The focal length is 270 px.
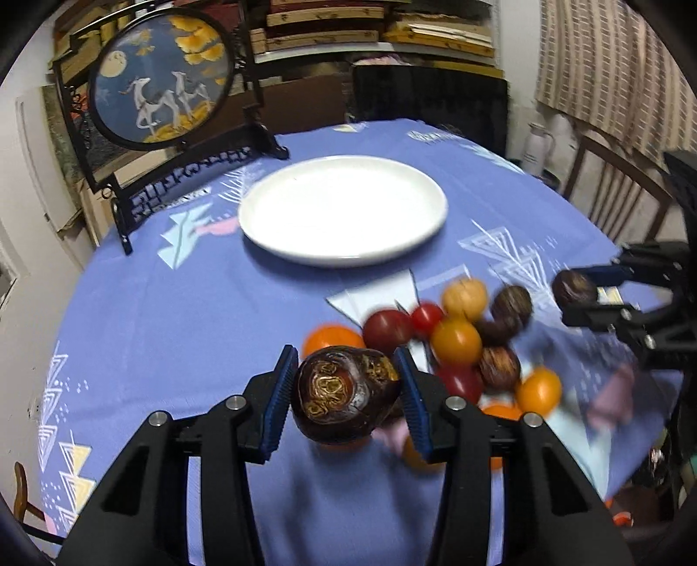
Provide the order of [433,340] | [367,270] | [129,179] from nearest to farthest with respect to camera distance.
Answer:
[433,340], [367,270], [129,179]

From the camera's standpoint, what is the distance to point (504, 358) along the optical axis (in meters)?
0.17

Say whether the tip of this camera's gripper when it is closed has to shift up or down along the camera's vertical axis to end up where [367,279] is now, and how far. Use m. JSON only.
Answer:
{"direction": "up", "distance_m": 0.041}

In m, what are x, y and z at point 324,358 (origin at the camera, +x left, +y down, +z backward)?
(0.008, 0.029, -0.106)

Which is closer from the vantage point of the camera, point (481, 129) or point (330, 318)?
point (330, 318)

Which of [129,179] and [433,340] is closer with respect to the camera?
[433,340]

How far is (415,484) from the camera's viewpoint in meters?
0.13

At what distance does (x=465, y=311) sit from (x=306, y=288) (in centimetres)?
14.7

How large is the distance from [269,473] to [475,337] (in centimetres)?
17.2

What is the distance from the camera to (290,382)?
0.334ft

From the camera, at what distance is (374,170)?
1.287ft

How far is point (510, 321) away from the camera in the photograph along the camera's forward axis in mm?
168

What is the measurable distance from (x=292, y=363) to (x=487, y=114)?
170.1cm

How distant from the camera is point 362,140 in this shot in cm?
55.8

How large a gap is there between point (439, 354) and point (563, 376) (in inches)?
4.85

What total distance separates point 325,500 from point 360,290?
0.18m

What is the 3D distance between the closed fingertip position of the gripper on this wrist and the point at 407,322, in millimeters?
73

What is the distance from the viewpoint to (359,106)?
3.432 ft

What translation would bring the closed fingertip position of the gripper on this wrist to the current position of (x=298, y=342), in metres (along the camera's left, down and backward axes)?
(0.038, 0.012, -0.087)

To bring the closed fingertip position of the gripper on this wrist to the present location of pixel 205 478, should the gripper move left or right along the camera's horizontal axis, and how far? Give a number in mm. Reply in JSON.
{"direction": "left", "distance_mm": 33}

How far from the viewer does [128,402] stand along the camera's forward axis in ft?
0.56

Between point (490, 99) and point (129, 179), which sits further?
point (490, 99)

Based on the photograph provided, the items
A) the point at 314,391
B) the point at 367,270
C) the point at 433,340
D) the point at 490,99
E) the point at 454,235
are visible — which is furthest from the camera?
the point at 490,99

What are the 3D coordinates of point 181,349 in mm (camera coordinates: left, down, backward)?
(154, 60, -215)

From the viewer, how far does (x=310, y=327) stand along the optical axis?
0.23m

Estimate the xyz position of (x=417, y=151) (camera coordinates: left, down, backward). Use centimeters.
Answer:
(-14.7, -27.3, -48.2)

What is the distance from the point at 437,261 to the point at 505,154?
161.0 centimetres
